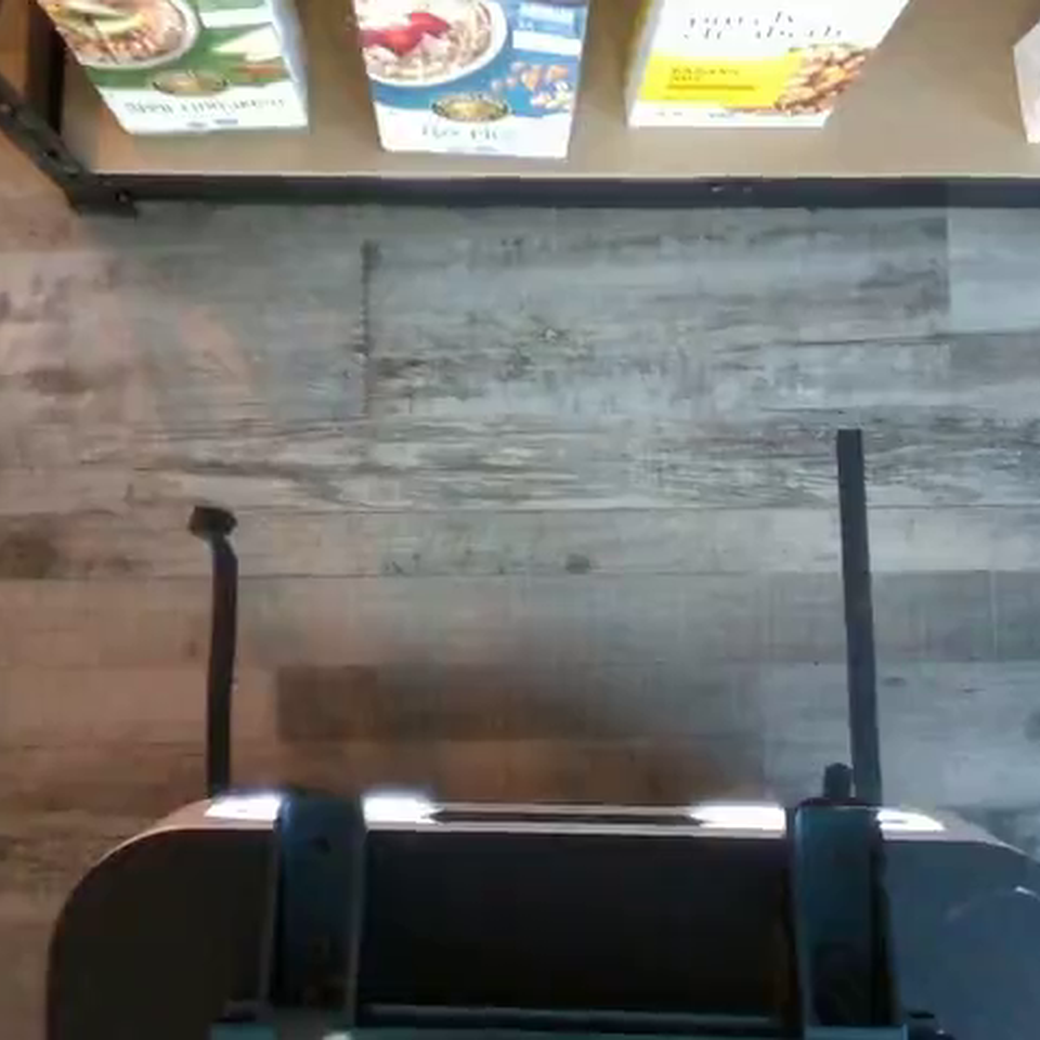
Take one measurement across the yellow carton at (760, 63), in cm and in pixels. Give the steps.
True span ~ 13.6 cm
Edges: (631, 63), (863, 63)
Span in pixels = 863 - 631 = 232 px
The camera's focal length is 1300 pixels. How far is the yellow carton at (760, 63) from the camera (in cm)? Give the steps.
Depth = focal length * true span / span in pixels = 1300 * 13.6 / 232 = 76.2 cm
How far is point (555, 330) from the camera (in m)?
0.96
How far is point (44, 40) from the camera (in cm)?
86.6
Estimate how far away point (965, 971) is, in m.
0.61
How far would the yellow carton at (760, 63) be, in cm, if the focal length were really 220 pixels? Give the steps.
Depth = focal length * true span / span in pixels = 220 * 13.6 / 232 = 12.9 cm
